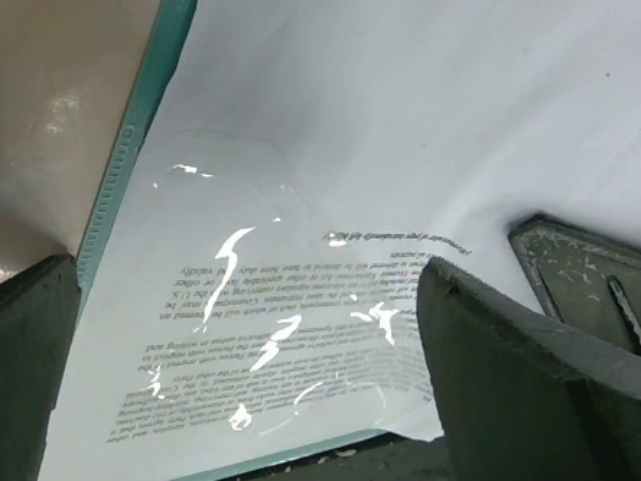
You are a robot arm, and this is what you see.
Tell the distance of the fingers tips to the sheet at (516, 29).
[A] 10.8 centimetres
[B] 20.5 centimetres
[A]

